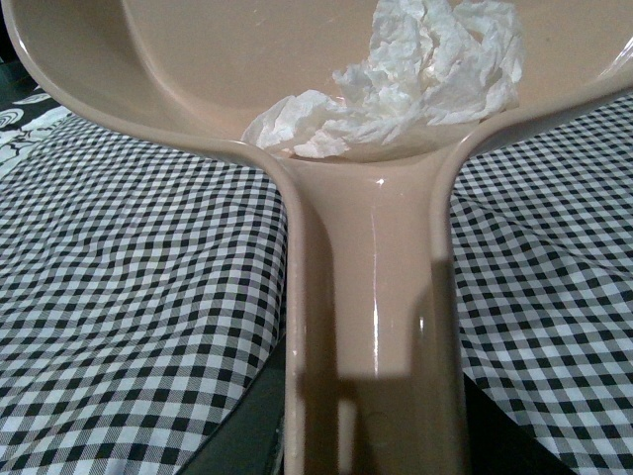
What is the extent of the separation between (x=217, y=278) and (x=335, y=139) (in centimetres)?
31.1

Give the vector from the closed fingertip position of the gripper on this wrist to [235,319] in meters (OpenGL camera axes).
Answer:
(-0.081, -0.047, -0.253)

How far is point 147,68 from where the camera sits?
173 mm

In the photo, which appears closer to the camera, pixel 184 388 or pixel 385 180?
pixel 385 180

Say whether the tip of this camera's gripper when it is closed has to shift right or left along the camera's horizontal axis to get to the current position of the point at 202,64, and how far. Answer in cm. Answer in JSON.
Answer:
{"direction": "left", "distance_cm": 5.8}

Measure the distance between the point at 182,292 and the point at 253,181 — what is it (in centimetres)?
20.1

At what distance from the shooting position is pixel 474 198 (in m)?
0.544

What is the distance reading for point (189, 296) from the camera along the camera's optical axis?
38.8 cm

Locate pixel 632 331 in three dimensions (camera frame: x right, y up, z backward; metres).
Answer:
(0.289, -0.081, -0.358)

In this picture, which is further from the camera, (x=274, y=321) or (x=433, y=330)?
(x=274, y=321)

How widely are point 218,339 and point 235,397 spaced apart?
0.181 feet

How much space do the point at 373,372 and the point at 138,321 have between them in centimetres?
36.5

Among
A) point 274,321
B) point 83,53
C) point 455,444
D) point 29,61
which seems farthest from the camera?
point 274,321

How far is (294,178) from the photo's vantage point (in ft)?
0.269

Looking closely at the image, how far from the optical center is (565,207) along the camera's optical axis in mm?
502

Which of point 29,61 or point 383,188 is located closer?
point 383,188

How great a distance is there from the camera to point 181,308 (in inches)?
14.87

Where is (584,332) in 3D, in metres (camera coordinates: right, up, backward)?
(0.252, -0.085, -0.367)

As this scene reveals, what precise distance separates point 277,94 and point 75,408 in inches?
5.30

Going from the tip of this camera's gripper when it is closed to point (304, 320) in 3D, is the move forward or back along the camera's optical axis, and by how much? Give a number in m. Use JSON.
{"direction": "back", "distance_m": 0.029}

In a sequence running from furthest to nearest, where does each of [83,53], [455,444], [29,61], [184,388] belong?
1. [184,388]
2. [83,53]
3. [29,61]
4. [455,444]

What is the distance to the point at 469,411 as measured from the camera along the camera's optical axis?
0.232 ft

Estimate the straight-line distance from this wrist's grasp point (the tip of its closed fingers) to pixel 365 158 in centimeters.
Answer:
4.4

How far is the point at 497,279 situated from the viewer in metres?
0.434

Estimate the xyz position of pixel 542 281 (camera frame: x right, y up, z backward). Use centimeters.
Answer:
(24.3, -4.2, -42.1)

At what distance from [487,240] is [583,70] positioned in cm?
38.2

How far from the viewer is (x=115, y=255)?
457 mm
